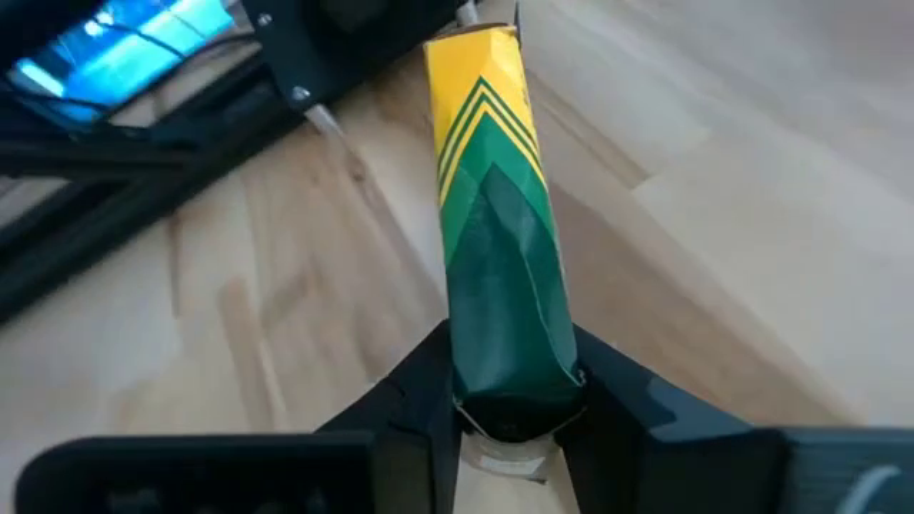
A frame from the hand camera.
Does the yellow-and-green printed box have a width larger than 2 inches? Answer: no
